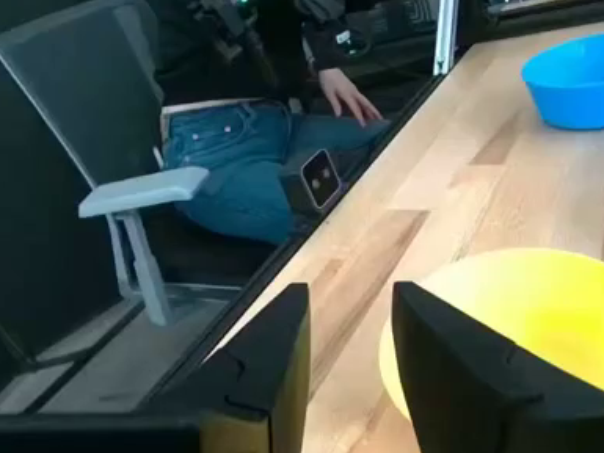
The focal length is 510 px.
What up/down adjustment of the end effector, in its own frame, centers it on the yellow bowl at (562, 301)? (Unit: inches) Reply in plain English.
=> It's 2.9 inches down.
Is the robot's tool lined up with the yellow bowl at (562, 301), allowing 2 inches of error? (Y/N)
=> N
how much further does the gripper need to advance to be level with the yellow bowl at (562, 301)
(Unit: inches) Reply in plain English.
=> 4.9 inches.
